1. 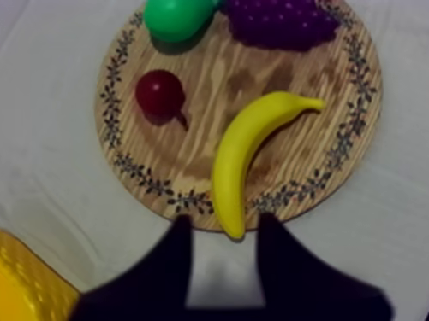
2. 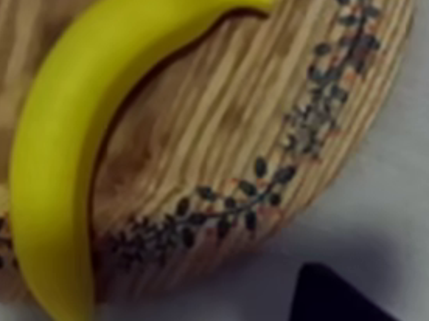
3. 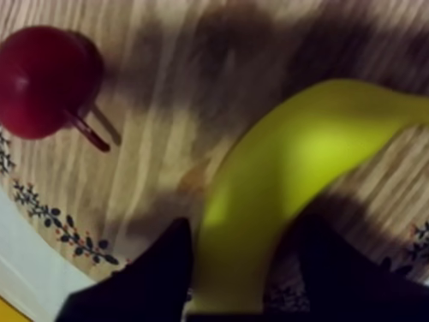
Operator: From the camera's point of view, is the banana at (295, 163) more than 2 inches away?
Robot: Yes.
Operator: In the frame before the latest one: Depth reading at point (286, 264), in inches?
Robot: 10.1
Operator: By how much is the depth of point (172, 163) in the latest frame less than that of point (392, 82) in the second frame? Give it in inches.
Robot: 3.6
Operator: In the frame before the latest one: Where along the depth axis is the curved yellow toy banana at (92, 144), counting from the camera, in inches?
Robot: 9.0
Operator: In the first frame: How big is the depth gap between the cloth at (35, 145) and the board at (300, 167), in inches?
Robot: 4.0
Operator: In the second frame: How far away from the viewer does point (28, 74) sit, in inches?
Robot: 10.3
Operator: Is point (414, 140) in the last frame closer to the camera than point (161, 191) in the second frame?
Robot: Yes.
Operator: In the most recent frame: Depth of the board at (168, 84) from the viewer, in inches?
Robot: 5.9
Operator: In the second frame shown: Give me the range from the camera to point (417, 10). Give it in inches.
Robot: 10.0
